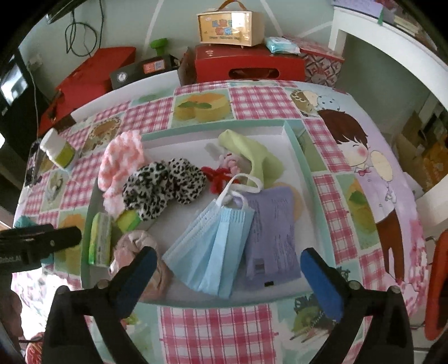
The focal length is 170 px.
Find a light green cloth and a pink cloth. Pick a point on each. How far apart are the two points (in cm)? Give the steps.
Light green cloth: at (268, 168), depth ~ 19.1 cm
Pink cloth: at (123, 157), depth ~ 18.1 cm
Difference in the image plane ~ 17.6 cm
Depth difference = 19.1 - 18.1 = 1.0 cm
Total distance = sqrt(difference in the image plane**2 + depth difference**2) = sqrt(17.6**2 + 1.0**2) = 17.6 cm
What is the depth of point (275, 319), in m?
0.142
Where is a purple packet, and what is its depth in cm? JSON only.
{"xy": [269, 251], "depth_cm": 15.4}
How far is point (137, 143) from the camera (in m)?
0.183
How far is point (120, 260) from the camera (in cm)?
13.0
